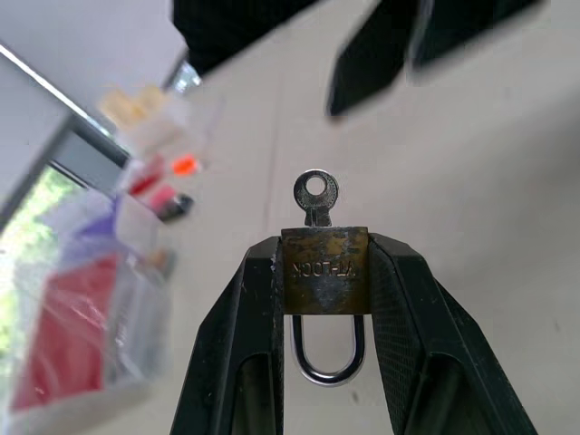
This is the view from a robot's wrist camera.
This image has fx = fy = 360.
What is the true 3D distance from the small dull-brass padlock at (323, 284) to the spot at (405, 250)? 2.3 cm.
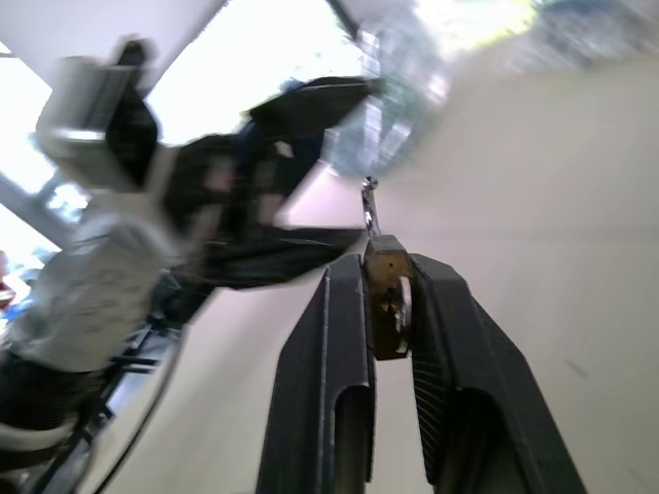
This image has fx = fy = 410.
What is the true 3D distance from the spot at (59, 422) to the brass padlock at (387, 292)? 23.2 cm.
